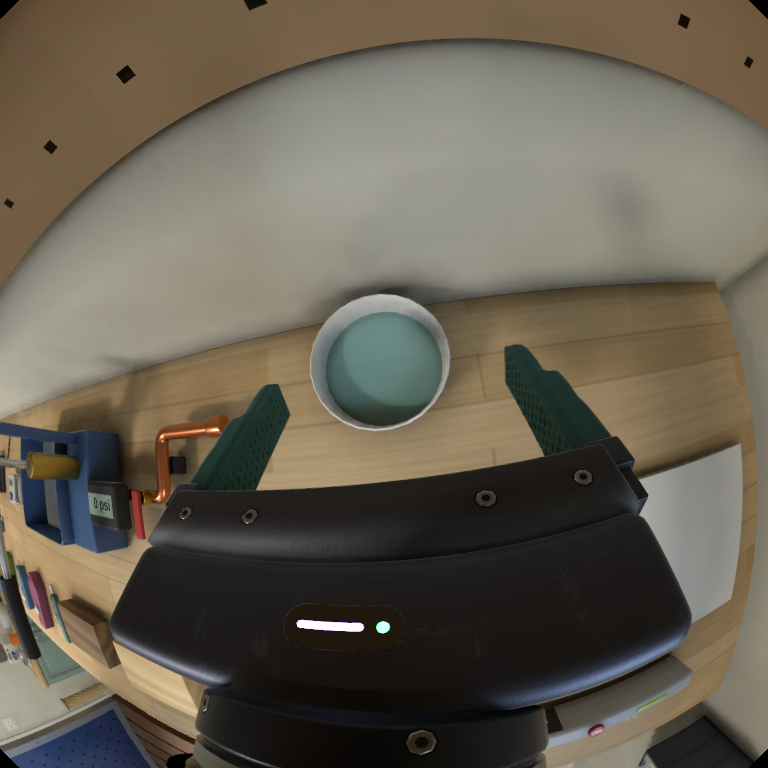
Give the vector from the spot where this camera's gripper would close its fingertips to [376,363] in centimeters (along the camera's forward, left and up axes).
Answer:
(10.1, 0.9, 1.6)

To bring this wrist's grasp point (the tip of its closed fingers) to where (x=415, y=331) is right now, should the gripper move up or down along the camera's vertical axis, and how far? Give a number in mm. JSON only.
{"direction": "up", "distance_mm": 41}

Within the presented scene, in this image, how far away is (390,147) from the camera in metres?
0.12

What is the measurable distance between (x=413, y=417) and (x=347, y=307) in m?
0.10

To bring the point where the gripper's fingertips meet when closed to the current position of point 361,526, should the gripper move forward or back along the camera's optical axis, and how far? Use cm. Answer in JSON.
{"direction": "back", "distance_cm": 9.6}

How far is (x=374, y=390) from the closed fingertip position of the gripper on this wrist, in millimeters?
97

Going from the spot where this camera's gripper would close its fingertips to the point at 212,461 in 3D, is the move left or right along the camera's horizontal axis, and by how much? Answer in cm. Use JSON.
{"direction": "left", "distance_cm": 6.7}

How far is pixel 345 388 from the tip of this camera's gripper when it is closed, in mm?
106

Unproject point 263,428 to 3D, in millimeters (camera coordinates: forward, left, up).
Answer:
(132, 53, -19)

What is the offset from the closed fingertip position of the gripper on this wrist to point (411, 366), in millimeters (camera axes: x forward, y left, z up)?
(95, -18, 13)

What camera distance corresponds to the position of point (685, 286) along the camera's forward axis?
0.25 meters

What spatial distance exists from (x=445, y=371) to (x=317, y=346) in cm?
9.9

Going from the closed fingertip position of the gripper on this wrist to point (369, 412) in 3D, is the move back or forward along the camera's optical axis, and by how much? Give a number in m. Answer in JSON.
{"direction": "forward", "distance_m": 0.093}

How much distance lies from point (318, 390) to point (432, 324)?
0.10 metres

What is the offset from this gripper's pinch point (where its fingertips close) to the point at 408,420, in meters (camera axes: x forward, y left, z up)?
(0.063, -0.014, -0.026)

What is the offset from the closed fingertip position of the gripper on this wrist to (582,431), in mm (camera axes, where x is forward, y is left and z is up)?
(-72, -55, -15)

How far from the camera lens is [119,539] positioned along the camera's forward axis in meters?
0.28

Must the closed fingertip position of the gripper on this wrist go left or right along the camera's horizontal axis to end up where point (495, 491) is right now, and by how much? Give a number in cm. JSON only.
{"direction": "right", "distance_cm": 1.8}

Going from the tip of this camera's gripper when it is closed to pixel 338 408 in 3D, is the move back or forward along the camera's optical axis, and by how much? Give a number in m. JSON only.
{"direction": "forward", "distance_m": 0.092}

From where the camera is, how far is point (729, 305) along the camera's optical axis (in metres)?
0.25
